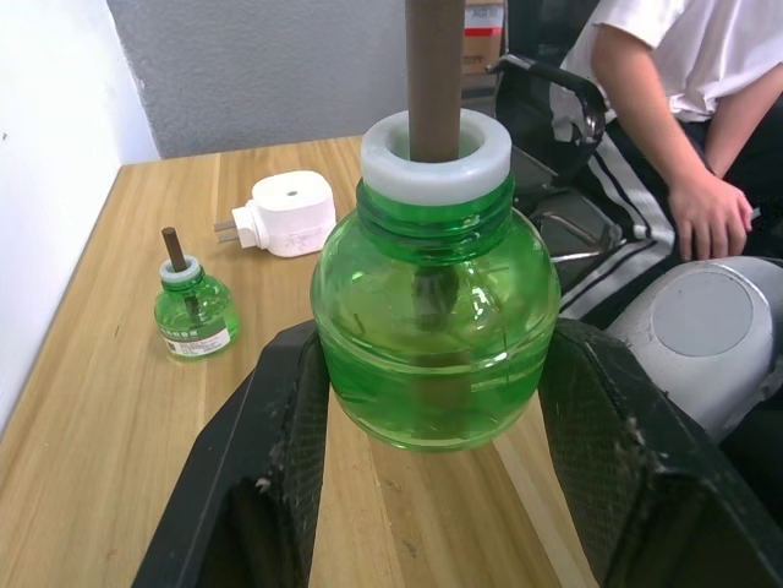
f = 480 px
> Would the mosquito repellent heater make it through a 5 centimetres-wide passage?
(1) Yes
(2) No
2
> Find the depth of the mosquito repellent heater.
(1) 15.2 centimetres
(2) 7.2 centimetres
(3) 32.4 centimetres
3
